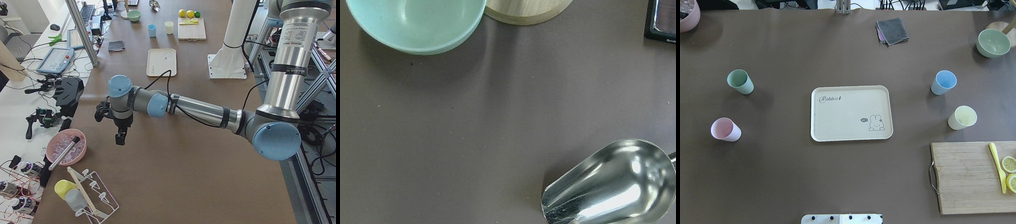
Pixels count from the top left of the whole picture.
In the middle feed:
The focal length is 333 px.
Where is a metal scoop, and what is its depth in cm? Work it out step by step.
Position in the image: (612, 192)
Edges: (630, 139), (669, 208)
Apparent size = √((669 − 630)² + (208 − 139)²) = 79 px
True size ≈ 8.4 cm
Depth = focal length × true size ÷ apparent size = 333 × 8.4 ÷ 79 = 35.4 cm
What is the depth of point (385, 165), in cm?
36.2
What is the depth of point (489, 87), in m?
0.378
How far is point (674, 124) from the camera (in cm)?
40.2
